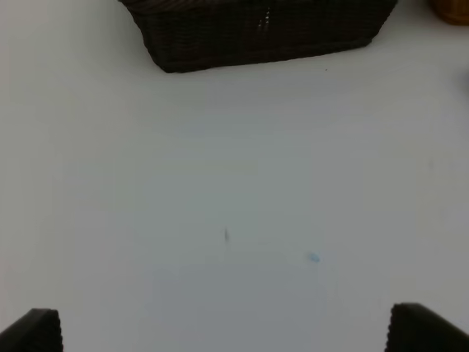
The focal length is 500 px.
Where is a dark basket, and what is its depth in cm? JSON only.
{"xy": [189, 35], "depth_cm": 48.1}
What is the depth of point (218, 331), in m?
0.367
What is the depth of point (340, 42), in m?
0.534
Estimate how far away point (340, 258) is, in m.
0.403
